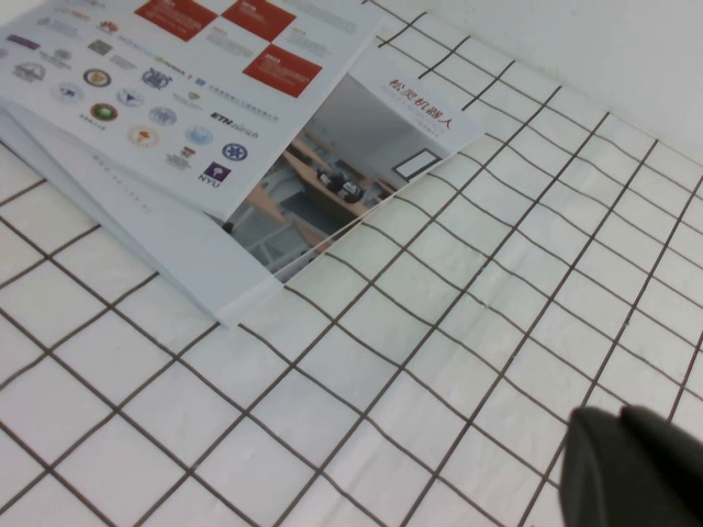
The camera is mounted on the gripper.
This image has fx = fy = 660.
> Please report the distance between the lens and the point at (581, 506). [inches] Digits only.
4.2
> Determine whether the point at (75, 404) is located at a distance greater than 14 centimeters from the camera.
yes
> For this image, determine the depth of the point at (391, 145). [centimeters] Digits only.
49.2
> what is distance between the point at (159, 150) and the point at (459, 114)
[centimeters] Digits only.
24.3
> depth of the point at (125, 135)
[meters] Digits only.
0.422
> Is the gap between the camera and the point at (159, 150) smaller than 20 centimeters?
no
